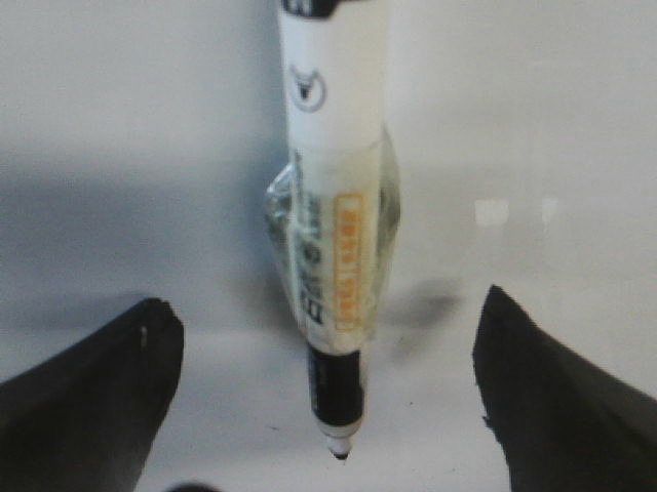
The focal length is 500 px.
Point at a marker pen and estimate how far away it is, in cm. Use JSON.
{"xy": [332, 214], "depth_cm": 8.3}
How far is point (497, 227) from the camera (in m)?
0.119
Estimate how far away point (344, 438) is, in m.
0.131
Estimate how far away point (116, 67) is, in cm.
9.1
